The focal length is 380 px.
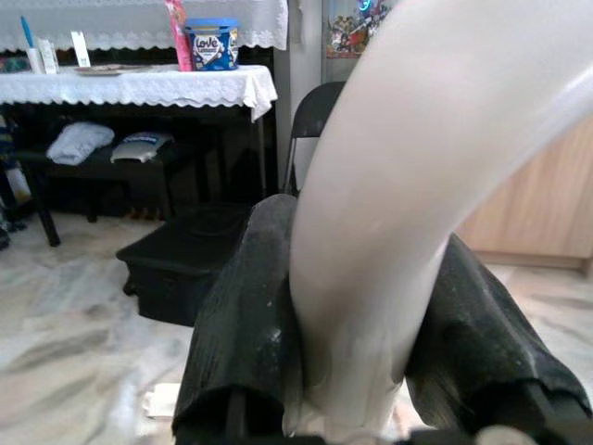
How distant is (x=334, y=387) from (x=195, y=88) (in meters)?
1.354

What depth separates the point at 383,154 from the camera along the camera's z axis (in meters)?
0.067

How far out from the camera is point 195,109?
1.327 m

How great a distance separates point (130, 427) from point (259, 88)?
1.052 m

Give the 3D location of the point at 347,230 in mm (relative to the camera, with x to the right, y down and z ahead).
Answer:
(10, 3, 73)

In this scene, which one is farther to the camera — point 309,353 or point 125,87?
point 125,87

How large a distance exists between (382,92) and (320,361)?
0.048m

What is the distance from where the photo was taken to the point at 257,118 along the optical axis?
1.286m

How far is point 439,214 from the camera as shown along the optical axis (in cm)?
6.9

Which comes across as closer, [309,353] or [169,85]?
[309,353]

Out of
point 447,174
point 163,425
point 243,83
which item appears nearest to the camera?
point 447,174

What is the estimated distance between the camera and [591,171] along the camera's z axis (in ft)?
4.156

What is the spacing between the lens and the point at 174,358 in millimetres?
1071

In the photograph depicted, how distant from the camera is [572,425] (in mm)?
66

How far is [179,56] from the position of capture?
132.1 cm

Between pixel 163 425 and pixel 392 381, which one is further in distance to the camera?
pixel 163 425

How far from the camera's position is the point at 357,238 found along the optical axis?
2.87 inches

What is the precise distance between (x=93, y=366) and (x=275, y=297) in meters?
1.208

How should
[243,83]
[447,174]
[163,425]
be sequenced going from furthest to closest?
[243,83] → [163,425] → [447,174]

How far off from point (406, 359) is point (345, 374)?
0.51 inches

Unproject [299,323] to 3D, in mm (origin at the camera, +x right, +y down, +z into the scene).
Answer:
(1, 19, 65)

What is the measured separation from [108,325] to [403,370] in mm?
1322

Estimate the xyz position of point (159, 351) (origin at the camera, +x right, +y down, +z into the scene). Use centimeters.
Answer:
(-40.1, 40.1, 109.1)
